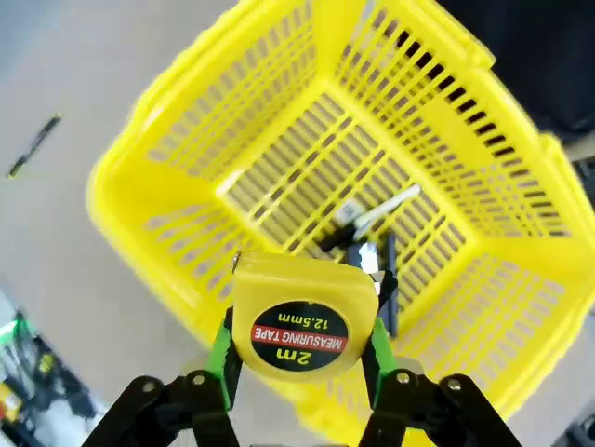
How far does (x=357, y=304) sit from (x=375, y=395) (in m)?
0.033

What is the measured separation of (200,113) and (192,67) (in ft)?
0.147

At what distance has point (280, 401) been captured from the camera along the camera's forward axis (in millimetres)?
404

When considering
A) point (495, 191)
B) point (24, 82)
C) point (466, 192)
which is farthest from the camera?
point (24, 82)

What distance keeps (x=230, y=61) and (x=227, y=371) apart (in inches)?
7.63

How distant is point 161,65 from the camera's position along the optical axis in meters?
0.367

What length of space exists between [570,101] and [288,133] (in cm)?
36.8

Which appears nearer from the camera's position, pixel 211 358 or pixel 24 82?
pixel 211 358

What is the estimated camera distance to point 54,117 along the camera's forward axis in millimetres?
370

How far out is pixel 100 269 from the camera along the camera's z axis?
38.8cm

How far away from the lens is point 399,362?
0.349ft

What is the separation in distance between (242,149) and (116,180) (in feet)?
0.569

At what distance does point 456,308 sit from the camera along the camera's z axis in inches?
13.10

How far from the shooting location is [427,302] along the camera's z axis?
380mm

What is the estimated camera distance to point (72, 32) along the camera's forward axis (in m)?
0.359

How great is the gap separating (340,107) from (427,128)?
10.7cm

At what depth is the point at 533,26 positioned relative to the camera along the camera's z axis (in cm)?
27.0

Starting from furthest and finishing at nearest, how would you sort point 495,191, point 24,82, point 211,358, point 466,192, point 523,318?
1. point 24,82
2. point 466,192
3. point 495,191
4. point 523,318
5. point 211,358

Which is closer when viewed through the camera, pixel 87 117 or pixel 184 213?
pixel 184 213

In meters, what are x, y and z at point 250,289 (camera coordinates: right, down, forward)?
(-0.016, 0.019, 0.112)

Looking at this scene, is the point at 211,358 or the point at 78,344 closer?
the point at 211,358

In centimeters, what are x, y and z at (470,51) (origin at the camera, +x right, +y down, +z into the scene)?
(11.6, -12.2, 18.4)

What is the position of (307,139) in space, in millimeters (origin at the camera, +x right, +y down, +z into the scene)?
(10, -105, 372)
